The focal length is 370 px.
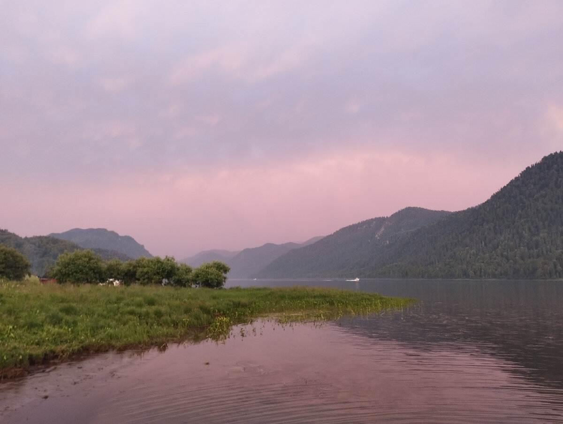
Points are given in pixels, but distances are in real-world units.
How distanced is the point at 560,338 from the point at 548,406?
1978 centimetres

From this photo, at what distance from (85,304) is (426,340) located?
28613 mm

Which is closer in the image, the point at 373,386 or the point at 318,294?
the point at 373,386

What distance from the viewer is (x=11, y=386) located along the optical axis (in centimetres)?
1666

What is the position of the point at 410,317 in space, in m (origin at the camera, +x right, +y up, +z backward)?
(15.56, -12.78, -45.28)

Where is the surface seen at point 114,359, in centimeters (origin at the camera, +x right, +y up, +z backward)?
(-990, -879, -2225)

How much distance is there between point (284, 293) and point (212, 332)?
34.7 metres

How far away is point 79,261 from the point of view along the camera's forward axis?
66.8 m

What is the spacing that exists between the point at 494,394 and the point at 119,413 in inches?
611

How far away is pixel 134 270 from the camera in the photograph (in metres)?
74.2

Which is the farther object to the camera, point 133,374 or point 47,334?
point 47,334

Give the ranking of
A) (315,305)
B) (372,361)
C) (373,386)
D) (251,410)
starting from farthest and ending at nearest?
(315,305)
(372,361)
(373,386)
(251,410)

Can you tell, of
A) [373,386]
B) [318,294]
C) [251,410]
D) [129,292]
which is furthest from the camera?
[318,294]

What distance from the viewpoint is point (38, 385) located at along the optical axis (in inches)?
666

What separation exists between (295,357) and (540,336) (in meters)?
22.4

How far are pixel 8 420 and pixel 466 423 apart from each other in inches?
630

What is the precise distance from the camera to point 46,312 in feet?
90.9

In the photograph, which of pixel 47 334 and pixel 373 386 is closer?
pixel 373 386

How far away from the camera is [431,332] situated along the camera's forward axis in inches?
1336

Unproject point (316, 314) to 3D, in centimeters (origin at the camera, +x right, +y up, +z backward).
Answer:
(449, -1294, -4753)

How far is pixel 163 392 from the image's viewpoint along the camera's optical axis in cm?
1631

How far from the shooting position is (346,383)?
57.6 ft

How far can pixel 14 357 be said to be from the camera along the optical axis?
1944 cm
